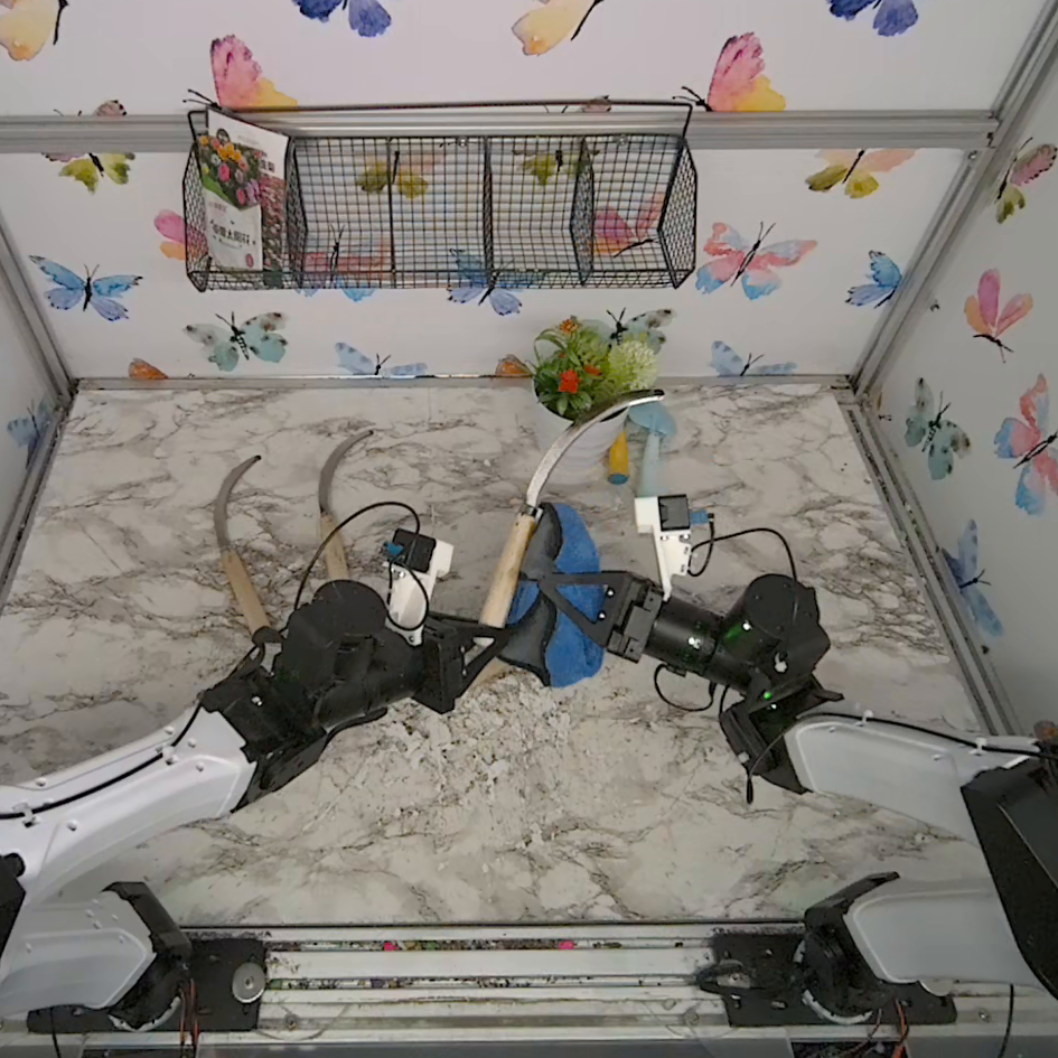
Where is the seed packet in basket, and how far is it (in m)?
(241, 165), 0.892 m
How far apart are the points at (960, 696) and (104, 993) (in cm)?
89.6
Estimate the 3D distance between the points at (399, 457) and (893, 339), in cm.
71.3
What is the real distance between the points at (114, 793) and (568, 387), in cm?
69.6
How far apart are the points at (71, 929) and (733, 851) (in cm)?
60.5
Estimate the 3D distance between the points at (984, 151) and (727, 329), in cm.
35.3
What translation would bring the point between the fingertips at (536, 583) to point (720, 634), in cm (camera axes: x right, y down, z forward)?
14.2, 3.2, -6.6
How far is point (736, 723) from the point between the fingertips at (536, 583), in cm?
19.8
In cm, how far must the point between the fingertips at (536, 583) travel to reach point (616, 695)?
25.3
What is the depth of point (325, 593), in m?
0.632
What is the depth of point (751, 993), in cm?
74.3
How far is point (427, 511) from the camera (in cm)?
109.0
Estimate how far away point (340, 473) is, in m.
1.129
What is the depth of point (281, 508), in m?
1.097
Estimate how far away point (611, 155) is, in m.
0.950
